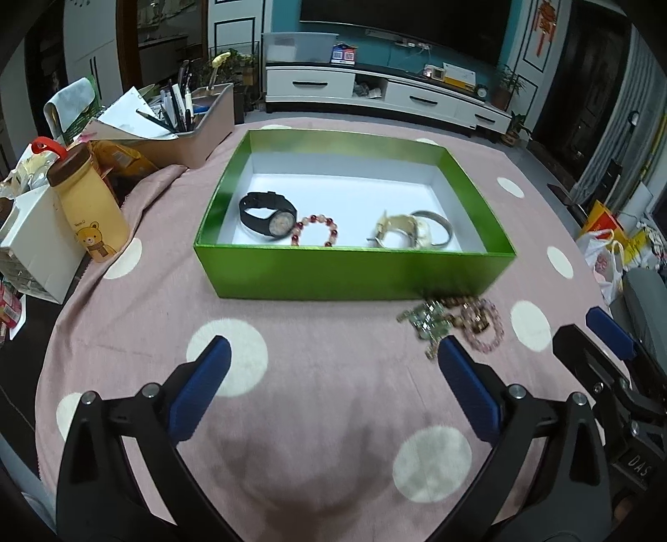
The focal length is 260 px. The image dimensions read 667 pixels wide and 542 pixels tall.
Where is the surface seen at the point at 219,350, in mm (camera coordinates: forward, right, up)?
(98, -49, -37)

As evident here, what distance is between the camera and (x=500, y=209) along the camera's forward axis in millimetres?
370

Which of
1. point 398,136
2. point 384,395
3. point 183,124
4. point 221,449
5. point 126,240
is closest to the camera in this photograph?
point 221,449

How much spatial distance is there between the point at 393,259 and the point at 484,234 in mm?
136

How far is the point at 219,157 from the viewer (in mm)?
371

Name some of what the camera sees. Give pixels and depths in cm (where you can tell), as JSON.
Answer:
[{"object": "bench", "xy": [291, 375], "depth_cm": 18.8}, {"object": "red bead bracelet", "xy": [315, 230]}, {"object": "silver bangle", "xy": [438, 225]}, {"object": "green box", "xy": [354, 271], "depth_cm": 19.6}, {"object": "black watch", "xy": [269, 214]}]

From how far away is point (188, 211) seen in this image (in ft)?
0.94

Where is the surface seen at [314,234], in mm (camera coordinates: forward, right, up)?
(278, -21, 32)

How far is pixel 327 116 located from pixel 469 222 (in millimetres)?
1664

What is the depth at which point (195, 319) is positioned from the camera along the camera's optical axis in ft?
0.67

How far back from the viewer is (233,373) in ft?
0.59

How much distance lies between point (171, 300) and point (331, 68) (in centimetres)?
173.7

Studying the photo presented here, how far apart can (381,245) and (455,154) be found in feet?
1.19

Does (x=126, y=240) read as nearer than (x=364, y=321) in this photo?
No

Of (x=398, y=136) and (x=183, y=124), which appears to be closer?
(x=183, y=124)

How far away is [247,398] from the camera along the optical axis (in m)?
0.17

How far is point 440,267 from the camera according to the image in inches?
7.77

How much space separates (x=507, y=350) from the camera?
21.2 centimetres
